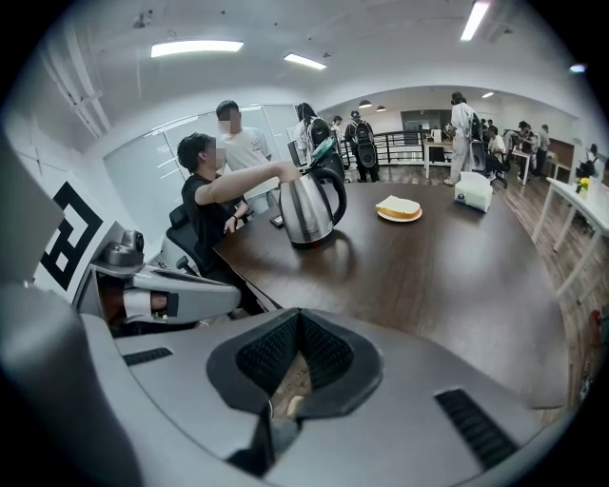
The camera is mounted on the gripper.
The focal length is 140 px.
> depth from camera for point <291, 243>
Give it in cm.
48.8 centimeters
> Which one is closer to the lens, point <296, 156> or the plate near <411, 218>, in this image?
the plate near <411, 218>
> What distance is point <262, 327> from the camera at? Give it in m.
0.073 meters
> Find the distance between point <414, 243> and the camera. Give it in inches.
12.6 inches
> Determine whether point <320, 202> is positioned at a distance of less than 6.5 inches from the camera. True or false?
false
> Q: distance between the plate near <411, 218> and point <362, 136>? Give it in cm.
305.4 centimeters
